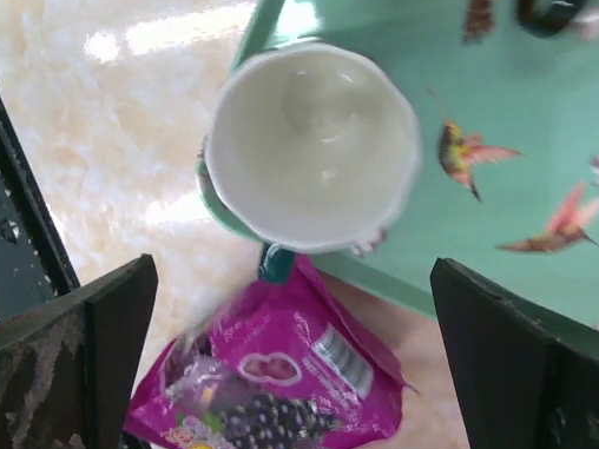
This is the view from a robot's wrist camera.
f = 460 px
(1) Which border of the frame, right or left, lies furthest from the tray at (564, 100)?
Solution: left
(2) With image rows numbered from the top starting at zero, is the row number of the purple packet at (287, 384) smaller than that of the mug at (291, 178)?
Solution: no
